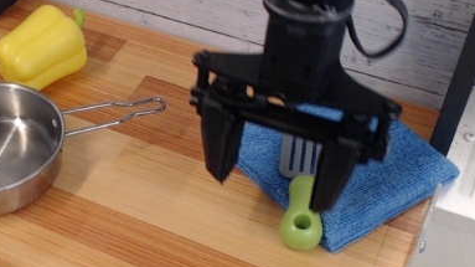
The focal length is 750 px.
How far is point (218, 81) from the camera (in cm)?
38.3
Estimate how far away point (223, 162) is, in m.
0.399
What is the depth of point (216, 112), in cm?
37.9
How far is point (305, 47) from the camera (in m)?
0.339
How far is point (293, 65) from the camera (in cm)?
34.7
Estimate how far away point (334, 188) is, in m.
0.374
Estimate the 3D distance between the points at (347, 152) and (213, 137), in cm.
6.8
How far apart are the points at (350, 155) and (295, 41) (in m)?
0.062
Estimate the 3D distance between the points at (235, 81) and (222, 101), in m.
0.015
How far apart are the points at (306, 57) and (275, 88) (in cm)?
2.4
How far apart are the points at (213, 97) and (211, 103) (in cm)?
0.4
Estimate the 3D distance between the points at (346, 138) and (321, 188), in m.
0.033
